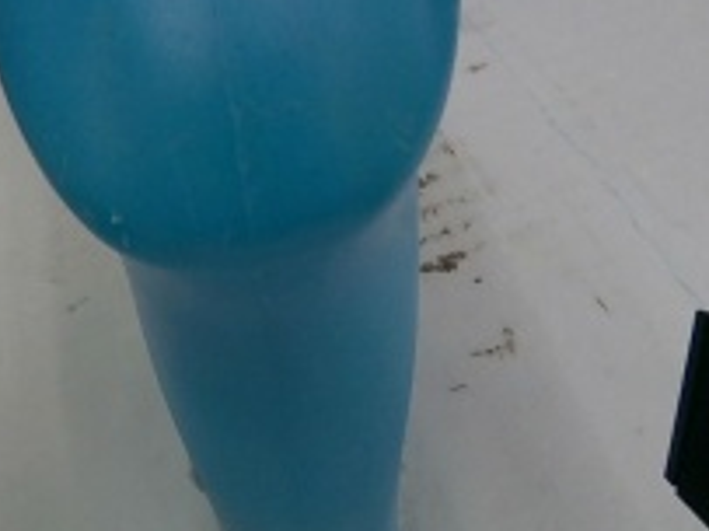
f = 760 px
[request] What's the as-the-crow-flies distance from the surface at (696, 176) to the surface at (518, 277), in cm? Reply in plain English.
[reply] Approximately 7.2 centimeters.
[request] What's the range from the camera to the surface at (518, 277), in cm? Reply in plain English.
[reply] Approximately 24.3 centimeters.
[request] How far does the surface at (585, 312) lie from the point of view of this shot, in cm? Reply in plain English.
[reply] Maybe 23.5 centimeters.
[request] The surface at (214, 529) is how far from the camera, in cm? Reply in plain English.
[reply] Close to 19.5 centimeters.
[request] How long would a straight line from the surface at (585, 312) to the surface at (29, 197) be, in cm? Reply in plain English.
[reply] approx 19.4 centimeters
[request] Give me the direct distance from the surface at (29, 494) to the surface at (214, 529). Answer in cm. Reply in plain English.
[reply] Approximately 5.5 centimeters.
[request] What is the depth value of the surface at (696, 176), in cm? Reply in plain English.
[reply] Maybe 26.7 centimeters.
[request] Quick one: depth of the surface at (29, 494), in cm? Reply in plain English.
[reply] The camera is 20.0 centimeters from the surface at (29, 494).
